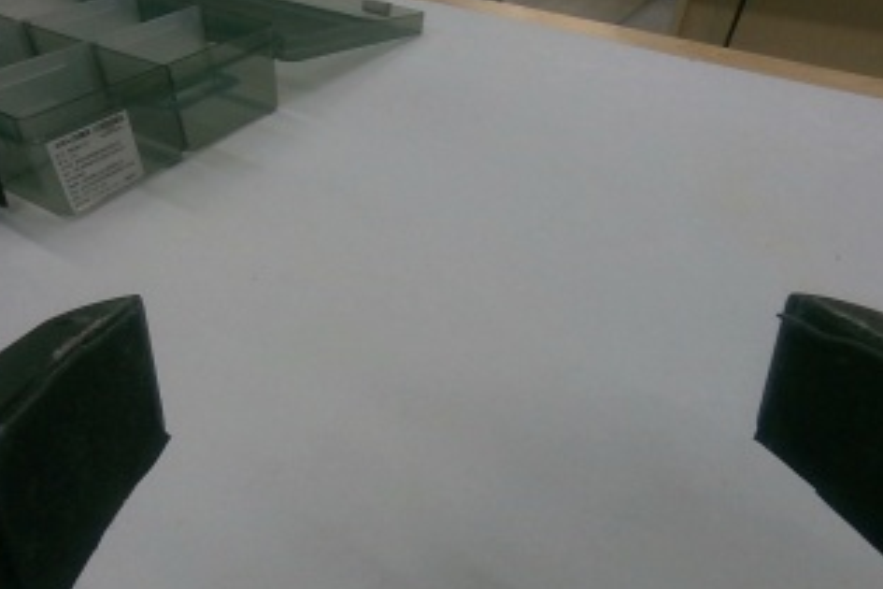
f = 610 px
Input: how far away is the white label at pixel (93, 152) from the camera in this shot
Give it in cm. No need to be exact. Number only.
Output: 23
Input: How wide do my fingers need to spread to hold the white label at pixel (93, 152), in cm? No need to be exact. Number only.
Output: 3
